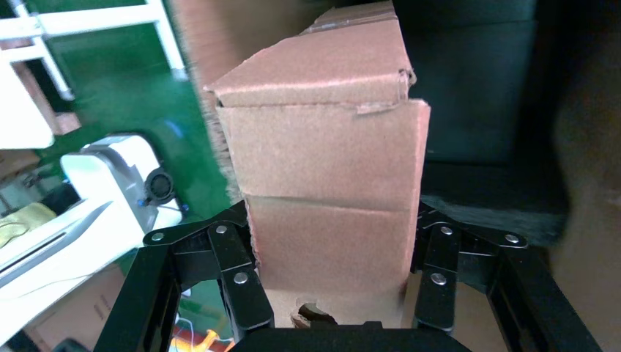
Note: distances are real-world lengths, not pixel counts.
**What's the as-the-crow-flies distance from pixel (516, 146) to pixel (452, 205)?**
About 11.7 centimetres.

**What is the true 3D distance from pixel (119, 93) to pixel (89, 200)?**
About 62.8 centimetres.

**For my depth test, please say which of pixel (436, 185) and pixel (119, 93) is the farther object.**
Pixel (119, 93).

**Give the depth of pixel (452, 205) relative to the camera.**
About 36.3 centimetres.

